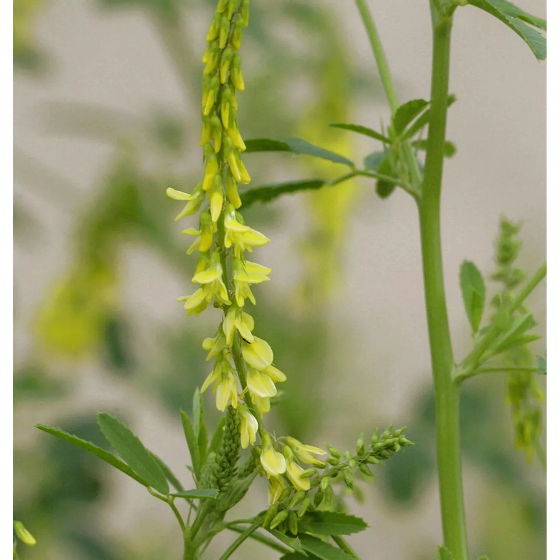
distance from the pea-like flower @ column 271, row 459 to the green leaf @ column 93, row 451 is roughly 0.025 metres
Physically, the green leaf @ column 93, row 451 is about 0.018 metres in length.
